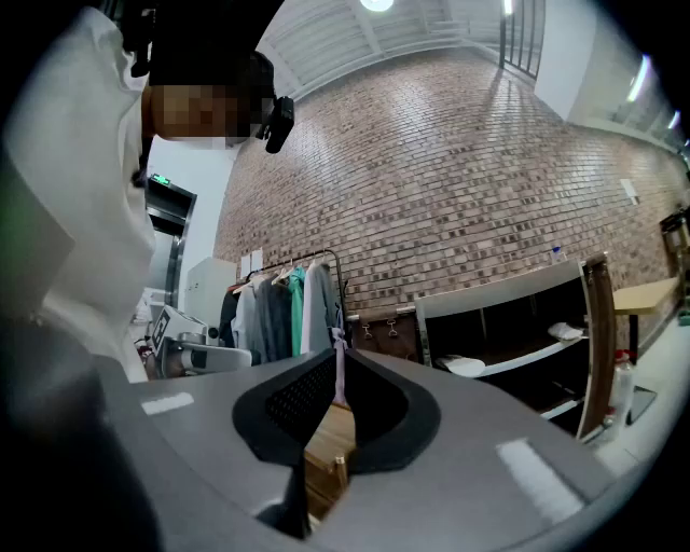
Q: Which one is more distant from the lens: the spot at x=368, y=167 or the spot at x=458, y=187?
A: spot at x=368, y=167
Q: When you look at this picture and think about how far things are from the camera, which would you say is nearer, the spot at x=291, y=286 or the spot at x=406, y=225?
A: spot at x=291, y=286
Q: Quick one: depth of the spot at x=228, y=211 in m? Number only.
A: 2.35
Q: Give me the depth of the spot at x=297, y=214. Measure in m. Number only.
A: 1.59
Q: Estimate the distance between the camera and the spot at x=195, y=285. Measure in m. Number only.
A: 1.58
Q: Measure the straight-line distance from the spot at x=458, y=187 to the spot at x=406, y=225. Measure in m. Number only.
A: 0.51
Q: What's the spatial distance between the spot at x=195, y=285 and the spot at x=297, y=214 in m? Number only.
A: 1.53
